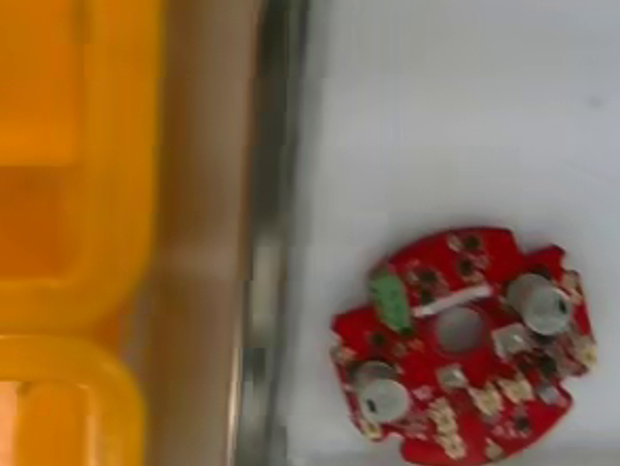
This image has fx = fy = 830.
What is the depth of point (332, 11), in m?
0.26
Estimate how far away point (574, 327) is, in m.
0.29
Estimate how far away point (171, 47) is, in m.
0.26
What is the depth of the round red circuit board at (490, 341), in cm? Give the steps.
Real size ≈ 9.1 cm
Endpoints: (340, 379), (587, 317)
Apparent size = √((587 - 340)² + (379 - 317)²) = 255 px
Depth = focal length × real size / apparent size = 830 × 9.1 / 255 = 29.6 cm
